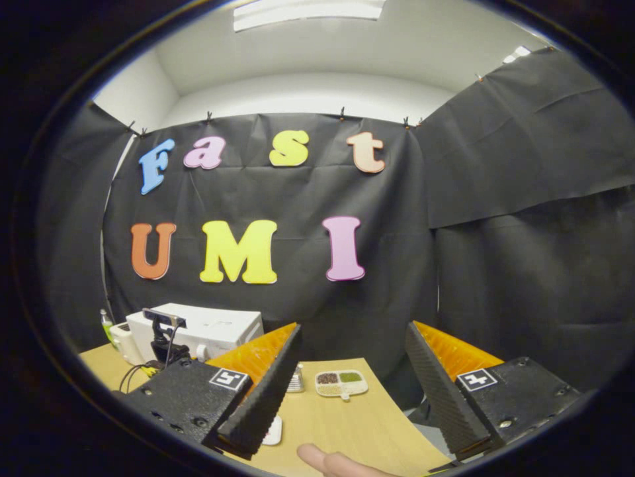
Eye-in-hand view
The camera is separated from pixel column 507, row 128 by 46.5 cm.
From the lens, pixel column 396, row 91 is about 141.3 cm away.
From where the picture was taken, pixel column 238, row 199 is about 94.1 cm away.
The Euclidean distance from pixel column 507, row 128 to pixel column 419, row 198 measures 61.7 cm.
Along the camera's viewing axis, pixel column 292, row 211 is 95.3 cm out.
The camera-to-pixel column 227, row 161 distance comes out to 95.8 cm.
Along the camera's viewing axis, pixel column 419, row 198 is 98.3 cm out.
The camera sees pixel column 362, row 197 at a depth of 97.0 cm.
